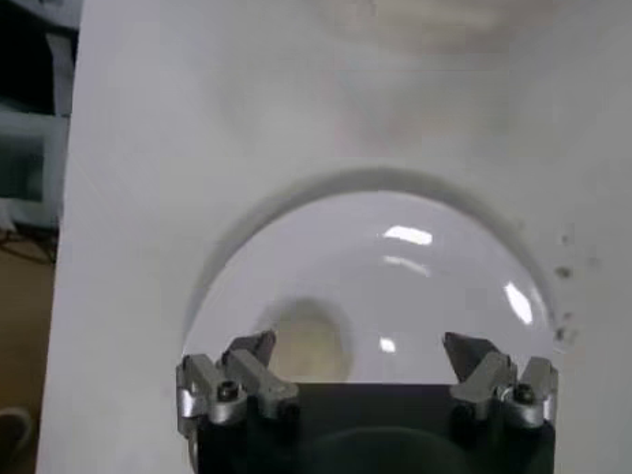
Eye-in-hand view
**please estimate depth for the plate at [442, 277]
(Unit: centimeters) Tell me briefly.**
The depth of the plate at [442, 277] is 38.2 centimeters.

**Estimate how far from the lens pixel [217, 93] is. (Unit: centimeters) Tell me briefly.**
Relative to the camera, pixel [217, 93] sits at a depth of 38.7 centimeters.

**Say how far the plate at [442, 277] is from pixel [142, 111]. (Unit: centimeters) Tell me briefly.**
From the plate at [442, 277] to pixel [142, 111] it is 28.9 centimeters.

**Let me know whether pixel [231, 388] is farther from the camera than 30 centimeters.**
no

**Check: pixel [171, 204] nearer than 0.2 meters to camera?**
no

